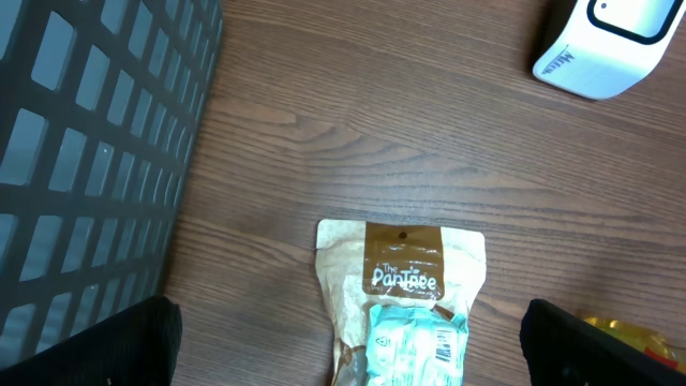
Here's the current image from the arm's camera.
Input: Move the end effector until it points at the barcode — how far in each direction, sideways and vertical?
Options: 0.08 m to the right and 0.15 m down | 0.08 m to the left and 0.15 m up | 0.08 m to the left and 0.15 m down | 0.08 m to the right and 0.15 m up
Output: 0.08 m to the right and 0.15 m down
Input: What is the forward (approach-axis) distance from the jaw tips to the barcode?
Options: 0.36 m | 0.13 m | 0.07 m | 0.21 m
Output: 0.13 m
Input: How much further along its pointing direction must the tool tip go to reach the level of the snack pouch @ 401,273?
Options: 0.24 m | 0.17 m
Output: 0.17 m
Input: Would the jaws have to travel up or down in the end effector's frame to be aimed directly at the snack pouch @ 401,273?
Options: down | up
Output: down
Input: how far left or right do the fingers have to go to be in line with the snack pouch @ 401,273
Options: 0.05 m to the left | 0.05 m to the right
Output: 0.05 m to the right
